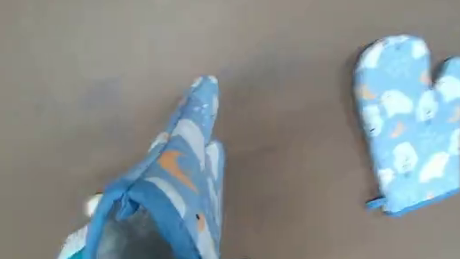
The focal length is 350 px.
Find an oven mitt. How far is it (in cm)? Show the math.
Location: (412, 116)
Edge pixels: (412, 36), (412, 209)
Apparent size = 209 - 36 = 173 px
Real size ≈ 25.3 cm
Depth = focal length * real size / apparent size = 350 * 25.3 / 173 = 51.2 cm
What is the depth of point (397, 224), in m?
0.56
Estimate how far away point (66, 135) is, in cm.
43.0
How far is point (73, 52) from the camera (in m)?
0.41
